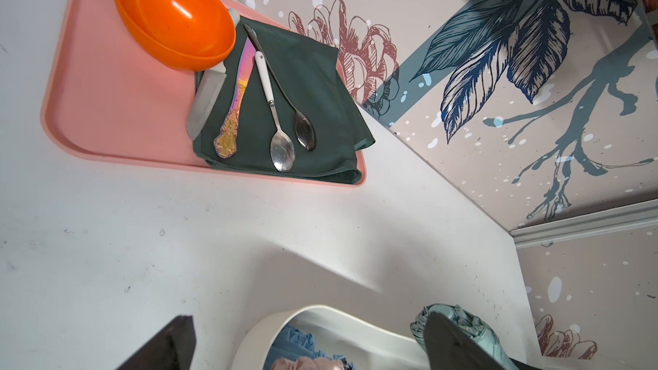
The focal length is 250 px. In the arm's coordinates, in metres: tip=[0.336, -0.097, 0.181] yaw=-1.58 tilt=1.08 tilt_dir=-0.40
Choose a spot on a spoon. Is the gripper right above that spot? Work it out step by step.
Spoon: at (282, 143)
Spot straight below the gripper: (201, 323)
Offset right in the image ≈ 0.059 m
Offset up in the image ≈ 0.197 m
Image right, in the arm's axes = (cos(yaw), sin(yaw)) = (cos(-1.58), sin(-1.58)) = (-0.009, -1.000)
Image up, in the arm's axes = (-sin(yaw), cos(yaw)) = (1.000, -0.009)
Move = offset right × image right + offset up × image up = 0.059 × (-0.009, -1.000) + 0.197 × (1.000, -0.009) = (0.196, -0.061) m
Target = tip + move = (0.336, -0.097) + (0.196, -0.061) = (0.532, -0.158) m
Distance to move = √(0.196² + (-0.061)²) = 0.205 m
Lined up (within 0.02 m)? 0.205 ≥ 0.02, so no
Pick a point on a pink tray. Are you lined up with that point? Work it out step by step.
Pink tray: at (116, 104)
Spot straight below the gripper: (201, 323)
Offset right in the image ≈ -0.114 m
Offset up in the image ≈ 0.175 m
Image right, in the arm's axes = (cos(yaw), sin(yaw)) = (cos(-1.58), sin(-1.58)) = (-0.009, -1.000)
Image up, in the arm's axes = (-sin(yaw), cos(yaw)) = (1.000, -0.009)
Move = offset right × image right + offset up × image up = -0.114 × (-0.009, -1.000) + 0.175 × (1.000, -0.009) = (0.176, 0.112) m
Target = tip + move = (0.336, -0.097) + (0.176, 0.112) = (0.512, 0.015) m
Distance to move = √(0.176² + 0.112²) = 0.209 m
Lined up (within 0.02 m)? 0.209 ≥ 0.02, so no
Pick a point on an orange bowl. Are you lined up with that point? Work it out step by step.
Orange bowl: at (177, 19)
Spot straight below the gripper: (201, 323)
Offset right in the image ≈ -0.090 m
Offset up in the image ≈ 0.280 m
Image right, in the arm's axes = (cos(yaw), sin(yaw)) = (cos(-1.58), sin(-1.58)) = (-0.009, -1.000)
Image up, in the arm's axes = (-sin(yaw), cos(yaw)) = (1.000, -0.009)
Move = offset right × image right + offset up × image up = -0.090 × (-0.009, -1.000) + 0.280 × (1.000, -0.009) = (0.281, 0.087) m
Target = tip + move = (0.336, -0.097) + (0.281, 0.087) = (0.617, -0.010) m
Distance to move = √(0.281² + 0.087²) = 0.294 m
Lined up (within 0.02 m)? 0.294 ≥ 0.02, so no
